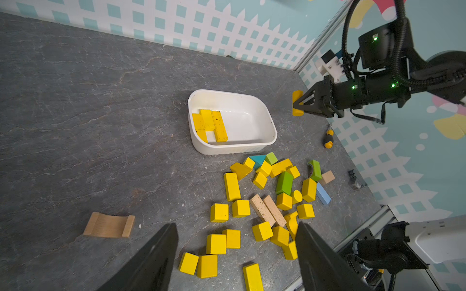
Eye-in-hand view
How should I move, left or right, to get my gripper in line with the white tray at (251, 131)? -> right
What side-to-side motion aligns the claw with the yellow bar block at (219, 130), in mm? -> left by 42 millimetres
how far left or right do the fingers have to go to be in line with the green block at (285, 178)
Measure in mm. -> right by 141 millimetres
Is the green block at (285, 178) still farther away than 100 millimetres along the line the tool tip is pointing? -> yes
